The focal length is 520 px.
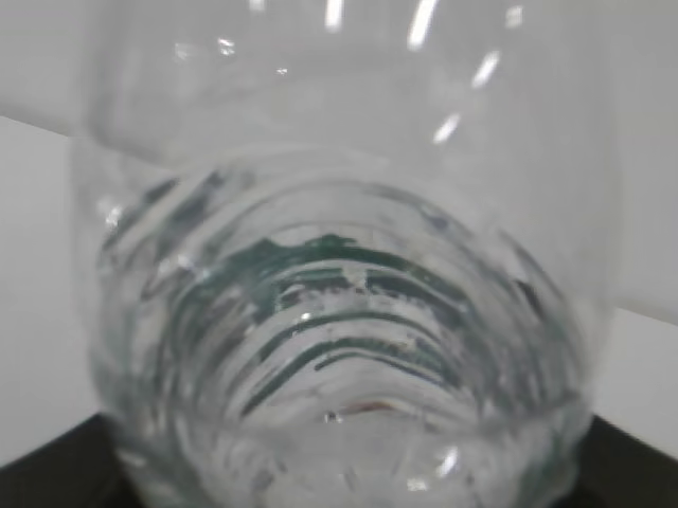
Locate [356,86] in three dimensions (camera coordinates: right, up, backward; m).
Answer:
(0.011, 0.104, -0.365)

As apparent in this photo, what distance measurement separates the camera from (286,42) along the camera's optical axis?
35.8 cm

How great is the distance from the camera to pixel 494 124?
1.219 feet

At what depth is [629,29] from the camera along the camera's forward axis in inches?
12.64

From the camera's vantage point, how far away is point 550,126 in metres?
0.369

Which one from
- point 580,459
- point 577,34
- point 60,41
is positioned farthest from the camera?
point 60,41

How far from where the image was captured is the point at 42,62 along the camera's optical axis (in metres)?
0.451

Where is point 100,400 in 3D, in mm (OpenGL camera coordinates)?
(-138, -95, -300)

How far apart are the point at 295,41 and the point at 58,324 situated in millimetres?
245

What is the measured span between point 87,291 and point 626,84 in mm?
381

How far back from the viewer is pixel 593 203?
39.9 centimetres

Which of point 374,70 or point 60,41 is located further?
point 60,41

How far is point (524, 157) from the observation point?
0.381 meters

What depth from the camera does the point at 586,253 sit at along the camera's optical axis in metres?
0.419

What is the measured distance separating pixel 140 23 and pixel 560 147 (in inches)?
12.26

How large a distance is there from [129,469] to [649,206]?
0.418 m

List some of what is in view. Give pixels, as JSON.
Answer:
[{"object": "clear ribbed bottle", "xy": [339, 339]}]

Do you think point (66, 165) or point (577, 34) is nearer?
point (577, 34)
